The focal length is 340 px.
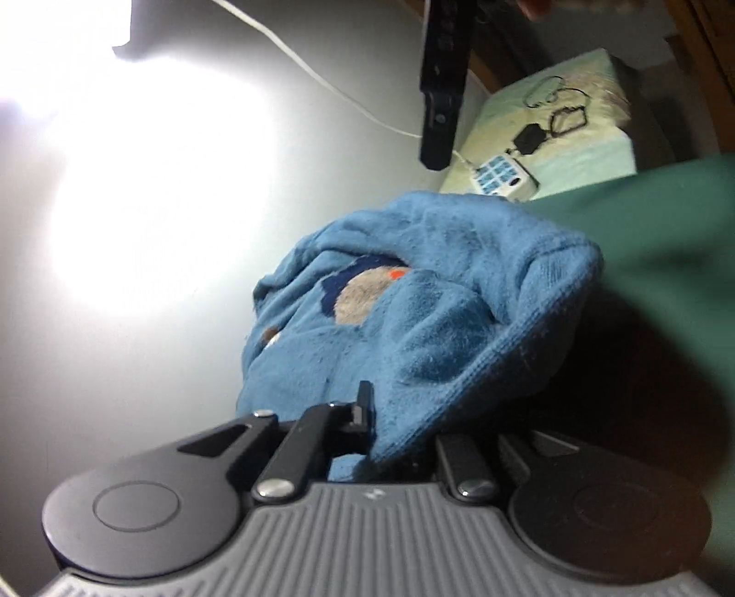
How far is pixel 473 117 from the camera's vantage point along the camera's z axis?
891 mm

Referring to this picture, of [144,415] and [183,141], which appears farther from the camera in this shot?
[183,141]

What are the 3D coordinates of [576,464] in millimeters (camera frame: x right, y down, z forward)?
(45, 36, 62)

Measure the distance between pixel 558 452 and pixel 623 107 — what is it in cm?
69.6

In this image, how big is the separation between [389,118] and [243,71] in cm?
34.3

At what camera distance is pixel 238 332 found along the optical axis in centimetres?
48.2

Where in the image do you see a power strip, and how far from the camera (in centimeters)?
(506,177), 55.2 centimeters

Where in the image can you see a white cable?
(322,83)

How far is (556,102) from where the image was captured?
2.094ft

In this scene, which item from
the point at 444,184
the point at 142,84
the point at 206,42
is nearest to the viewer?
the point at 142,84

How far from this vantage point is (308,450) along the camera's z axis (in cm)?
7.6

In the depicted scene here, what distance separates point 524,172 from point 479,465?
0.57 m

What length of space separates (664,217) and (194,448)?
29.1 cm

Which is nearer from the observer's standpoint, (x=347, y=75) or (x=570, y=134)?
(x=570, y=134)

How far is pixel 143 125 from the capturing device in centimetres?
39.8

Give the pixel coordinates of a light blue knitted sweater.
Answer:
(437, 294)

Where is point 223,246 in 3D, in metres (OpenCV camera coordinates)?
(-0.236, -0.091, 0.477)

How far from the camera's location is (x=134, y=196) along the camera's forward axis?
0.40 meters

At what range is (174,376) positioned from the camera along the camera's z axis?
1.378 feet

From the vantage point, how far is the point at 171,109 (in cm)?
42.4
